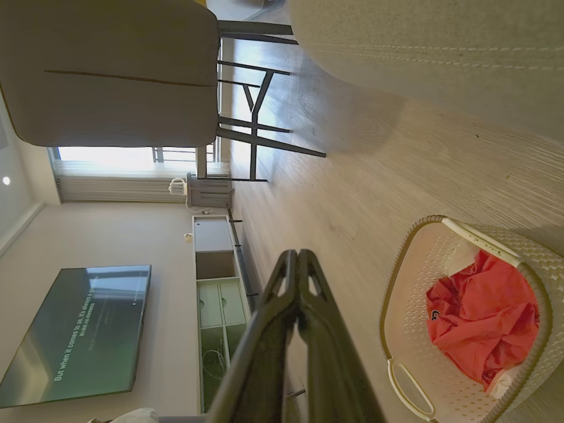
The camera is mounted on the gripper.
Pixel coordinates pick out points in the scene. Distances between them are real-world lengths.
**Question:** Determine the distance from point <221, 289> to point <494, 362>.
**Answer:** 6.4ft

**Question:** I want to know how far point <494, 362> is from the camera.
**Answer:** 1.3ft

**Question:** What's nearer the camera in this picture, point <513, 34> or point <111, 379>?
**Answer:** Point <513, 34>

